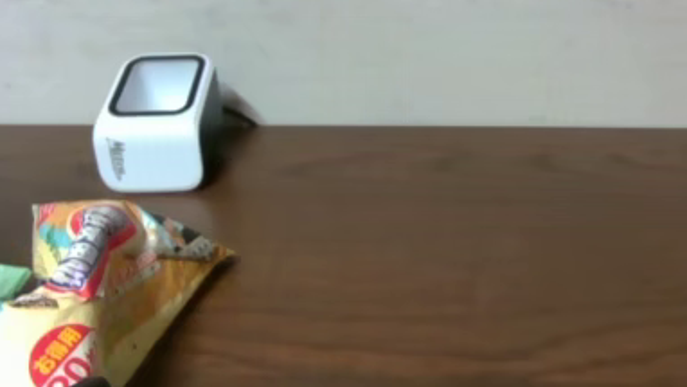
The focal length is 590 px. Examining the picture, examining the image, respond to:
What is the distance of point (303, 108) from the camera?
63.0 cm

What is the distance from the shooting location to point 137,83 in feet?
1.781

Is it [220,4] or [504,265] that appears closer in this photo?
[504,265]

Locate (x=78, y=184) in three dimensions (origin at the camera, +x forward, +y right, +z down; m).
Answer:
(0.546, -0.233, -0.007)

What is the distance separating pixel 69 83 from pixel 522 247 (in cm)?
50.6

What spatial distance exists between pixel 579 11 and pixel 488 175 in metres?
0.189

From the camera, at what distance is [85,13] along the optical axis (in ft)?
2.012

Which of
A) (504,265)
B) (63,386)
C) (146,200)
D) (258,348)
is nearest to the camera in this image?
(63,386)

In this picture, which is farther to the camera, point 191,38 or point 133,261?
point 191,38

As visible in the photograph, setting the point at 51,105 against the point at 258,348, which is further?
the point at 51,105

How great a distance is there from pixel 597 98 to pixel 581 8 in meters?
0.093

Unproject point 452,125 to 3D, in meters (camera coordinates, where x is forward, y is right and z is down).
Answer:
(0.612, 0.116, -0.072)

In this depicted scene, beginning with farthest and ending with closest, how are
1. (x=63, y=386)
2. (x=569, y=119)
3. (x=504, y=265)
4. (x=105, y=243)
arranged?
1. (x=569, y=119)
2. (x=504, y=265)
3. (x=105, y=243)
4. (x=63, y=386)

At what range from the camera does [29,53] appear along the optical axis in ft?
2.109

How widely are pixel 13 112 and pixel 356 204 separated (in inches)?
16.96

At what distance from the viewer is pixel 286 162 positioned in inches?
21.94

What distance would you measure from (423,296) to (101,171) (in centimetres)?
30.1

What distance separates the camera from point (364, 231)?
44.3cm

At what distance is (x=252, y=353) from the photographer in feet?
1.116

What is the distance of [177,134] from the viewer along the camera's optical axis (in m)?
0.492

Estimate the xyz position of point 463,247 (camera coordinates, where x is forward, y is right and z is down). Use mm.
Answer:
(414, 87, 39)

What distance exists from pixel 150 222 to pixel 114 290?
0.208ft

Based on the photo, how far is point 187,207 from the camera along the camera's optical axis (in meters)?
0.495
